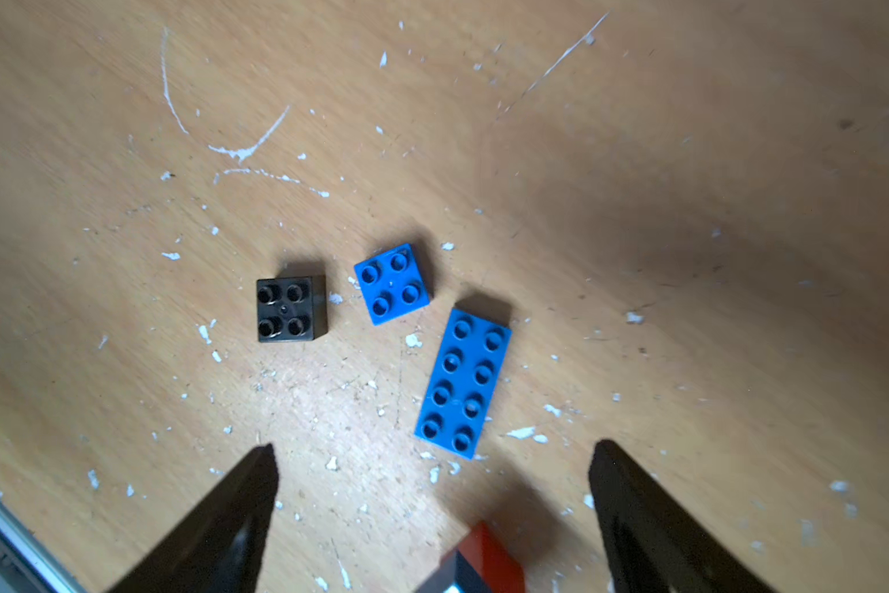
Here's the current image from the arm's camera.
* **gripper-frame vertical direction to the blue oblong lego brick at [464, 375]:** down
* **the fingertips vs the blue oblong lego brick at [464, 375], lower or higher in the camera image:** lower
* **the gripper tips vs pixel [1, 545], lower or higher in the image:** higher
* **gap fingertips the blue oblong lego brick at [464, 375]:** 100 millimeters
